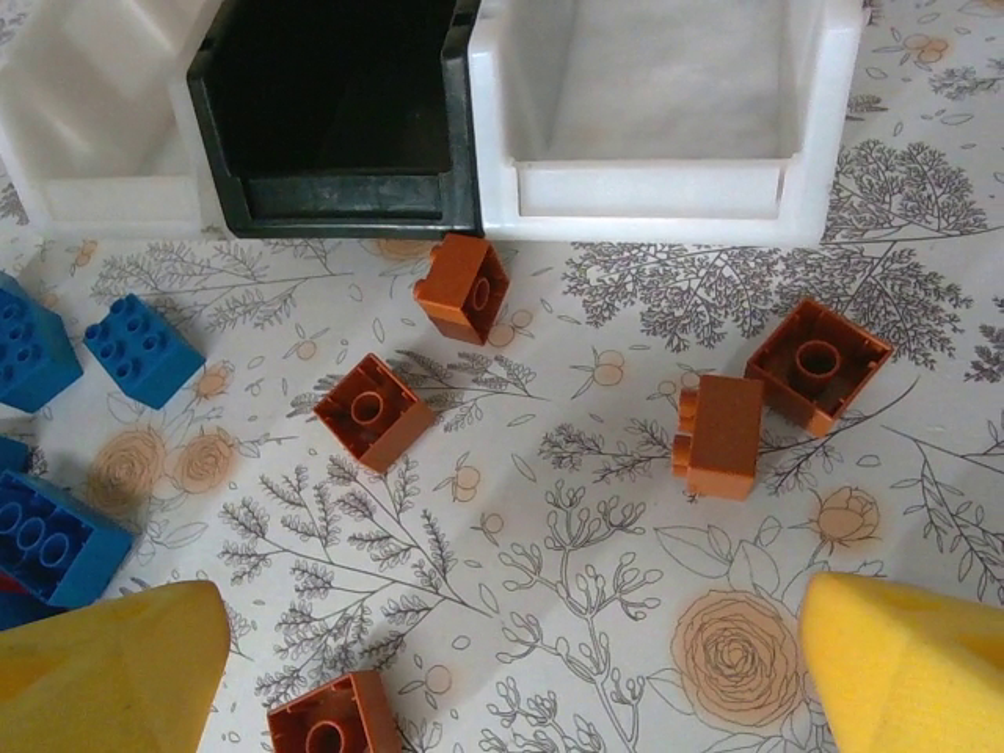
**A mislabeled point sits on the orange-brown square plastic brick at pixel (371, 411) although it was supposed to mark the orange lego at pixel (818, 360). Is the mistake an offset to the right or left?**
Left

**Pulling a string tight with the orange lego at pixel (818, 360) as the anchor and the orange-brown square plastic brick at pixel (371, 411) as the far end, which way does it stretch in the image, right or left?**
Left

